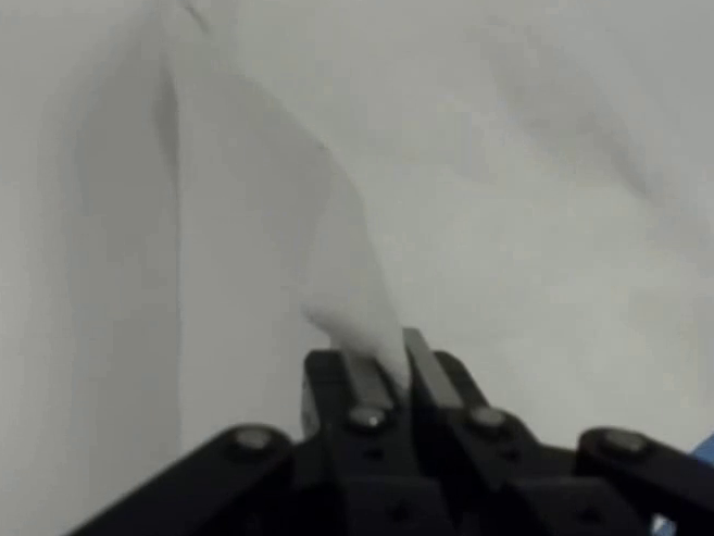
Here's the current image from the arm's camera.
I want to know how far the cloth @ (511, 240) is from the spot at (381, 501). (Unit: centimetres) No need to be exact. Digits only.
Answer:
18
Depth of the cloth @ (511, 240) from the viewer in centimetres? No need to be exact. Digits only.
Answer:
27
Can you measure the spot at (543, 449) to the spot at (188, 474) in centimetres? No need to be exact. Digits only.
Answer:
5
